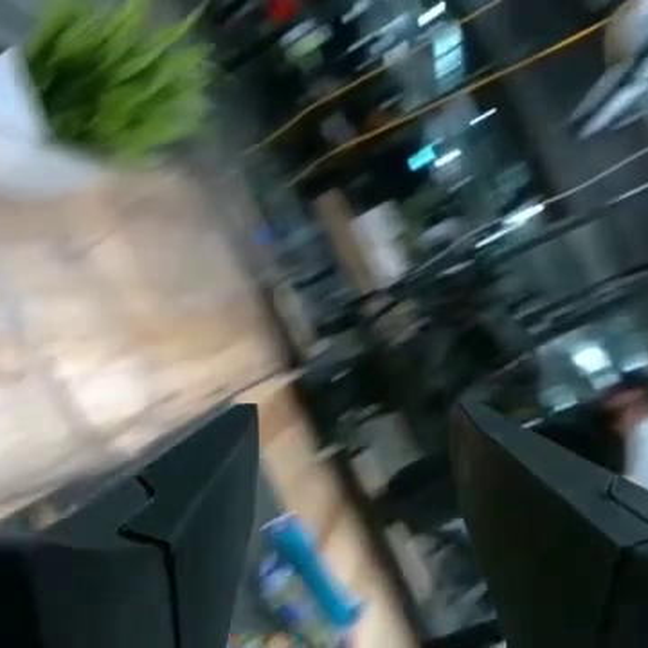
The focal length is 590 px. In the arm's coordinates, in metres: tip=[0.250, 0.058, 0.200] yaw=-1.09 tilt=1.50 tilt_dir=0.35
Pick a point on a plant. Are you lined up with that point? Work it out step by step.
Plant: at (116, 72)
Going straight down, the gripper lands: left of the image
Offset right in the image ≈ -0.093 m (measured parallel to the ground, though from here the point appears right of the landing spot)
Offset up in the image ≈ 0.291 m
Image right, in the arm's axes = (cos(yaw), sin(yaw)) = (cos(-1.09), sin(-1.09)) = (0.462, -0.887)
Image up, in the arm's axes = (-sin(yaw), cos(yaw)) = (0.887, 0.462)
Move = offset right × image right + offset up × image up = -0.093 × (0.462, -0.887) + 0.291 × (0.887, 0.462) = (0.215, 0.217) m
Target = tip + move = (0.250, 0.058) + (0.215, 0.217) = (0.465, 0.275) m
Length of the move = √(0.215² + 0.217²) = 0.305 m
Lined up (within 0.02 m)? 0.305 ≥ 0.02, so no
